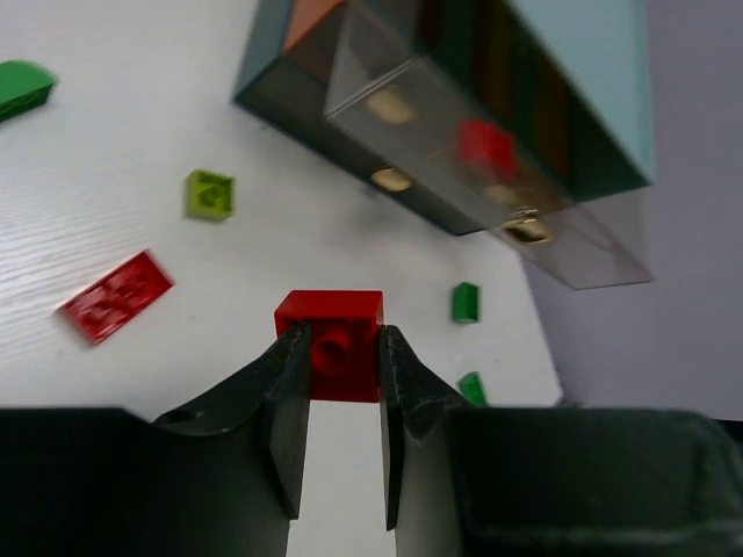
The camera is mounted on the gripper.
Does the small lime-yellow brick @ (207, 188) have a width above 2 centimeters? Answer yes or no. yes
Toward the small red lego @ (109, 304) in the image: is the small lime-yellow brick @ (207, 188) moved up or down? down
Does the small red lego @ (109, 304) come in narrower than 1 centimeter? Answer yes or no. no
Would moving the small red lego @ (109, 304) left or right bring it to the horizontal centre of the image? right
